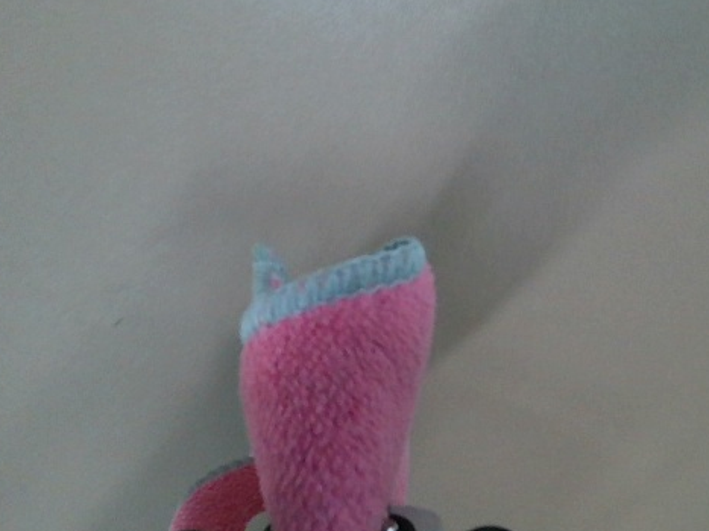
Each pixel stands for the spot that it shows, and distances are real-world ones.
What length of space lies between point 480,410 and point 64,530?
226mm

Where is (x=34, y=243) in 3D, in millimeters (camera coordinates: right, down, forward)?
(-141, -10, 268)

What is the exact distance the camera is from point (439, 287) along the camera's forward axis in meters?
0.275

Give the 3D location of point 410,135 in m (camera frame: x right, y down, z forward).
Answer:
(0.024, -0.056, 0.253)

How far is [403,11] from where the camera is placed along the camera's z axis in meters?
0.237

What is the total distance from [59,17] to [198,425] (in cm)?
19.1

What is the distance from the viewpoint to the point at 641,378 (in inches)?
11.40

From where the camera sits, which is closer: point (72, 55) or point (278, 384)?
point (278, 384)

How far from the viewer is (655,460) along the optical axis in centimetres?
30.5

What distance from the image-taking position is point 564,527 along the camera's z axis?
319 mm

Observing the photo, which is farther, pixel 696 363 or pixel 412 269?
pixel 696 363

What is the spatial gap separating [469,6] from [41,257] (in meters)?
0.215

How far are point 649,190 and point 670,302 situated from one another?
2.31 inches

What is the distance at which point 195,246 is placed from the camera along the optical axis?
0.269 meters

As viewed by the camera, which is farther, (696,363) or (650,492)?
(650,492)

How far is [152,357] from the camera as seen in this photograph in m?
0.285

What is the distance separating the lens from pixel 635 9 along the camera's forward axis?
0.775 feet
